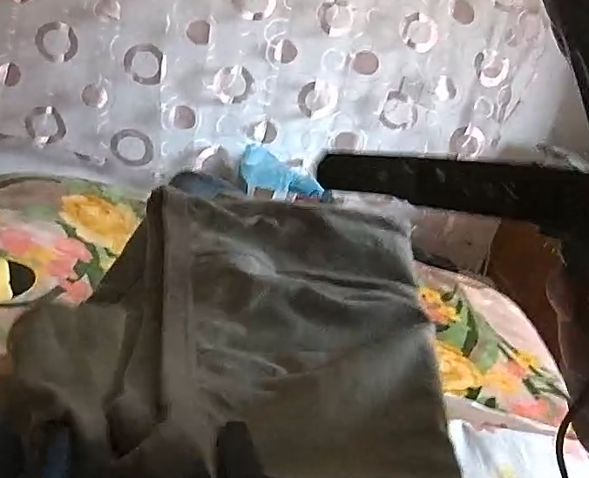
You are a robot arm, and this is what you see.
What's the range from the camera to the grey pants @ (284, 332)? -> 0.207 metres from the camera.
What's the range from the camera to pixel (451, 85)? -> 1.964 metres from the camera.
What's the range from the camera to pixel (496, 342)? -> 1.230 metres from the camera.
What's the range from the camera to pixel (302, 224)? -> 0.275 metres from the camera.
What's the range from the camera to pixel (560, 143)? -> 2.168 metres from the camera.
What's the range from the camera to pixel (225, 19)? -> 1.756 metres from the camera.
